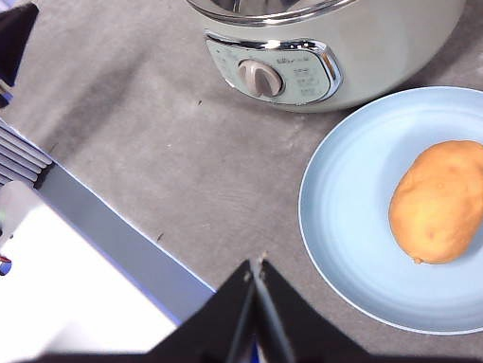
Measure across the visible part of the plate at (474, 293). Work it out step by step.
True size ≈ 19.7 cm
Edges: (424, 88), (424, 332)
Size in the image = 332 − 88 = 244 px
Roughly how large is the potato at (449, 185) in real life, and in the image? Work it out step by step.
True size ≈ 9.3 cm
Edges: (410, 256), (474, 141)
Size in the image = √((474 − 410)² + (256 − 141)²) = 132 px
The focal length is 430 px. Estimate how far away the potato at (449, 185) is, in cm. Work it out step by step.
Depth = focal length × true size / size in the image = 430 × 9.3 / 132 = 30.3 cm
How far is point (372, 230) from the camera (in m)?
0.35
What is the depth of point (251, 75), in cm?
35.4
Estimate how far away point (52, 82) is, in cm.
60.4
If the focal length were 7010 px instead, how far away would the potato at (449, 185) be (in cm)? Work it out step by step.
Depth = focal length × true size / size in the image = 7010 × 9.3 / 132 = 493.9 cm
